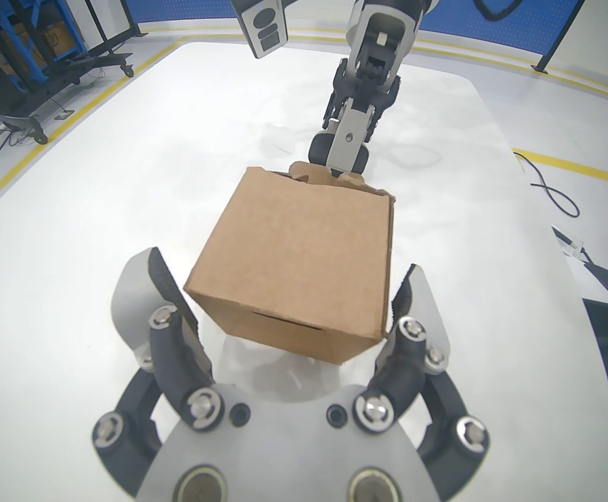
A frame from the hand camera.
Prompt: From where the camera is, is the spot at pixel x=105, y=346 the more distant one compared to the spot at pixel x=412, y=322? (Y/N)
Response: Y

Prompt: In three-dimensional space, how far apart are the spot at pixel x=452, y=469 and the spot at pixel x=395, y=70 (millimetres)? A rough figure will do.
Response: 224

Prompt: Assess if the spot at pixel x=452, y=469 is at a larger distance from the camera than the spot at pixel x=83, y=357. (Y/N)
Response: N

